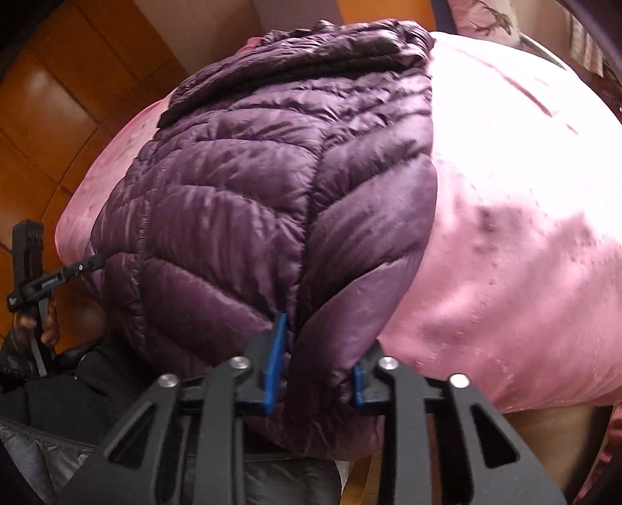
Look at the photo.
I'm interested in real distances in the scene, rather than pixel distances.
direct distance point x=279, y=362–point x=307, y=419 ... 38mm
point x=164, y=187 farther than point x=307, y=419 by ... 80mm
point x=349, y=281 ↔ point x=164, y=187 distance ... 180mm
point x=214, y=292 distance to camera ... 137mm
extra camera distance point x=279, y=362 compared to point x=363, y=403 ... 25mm
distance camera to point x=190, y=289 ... 143mm
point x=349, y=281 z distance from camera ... 101mm
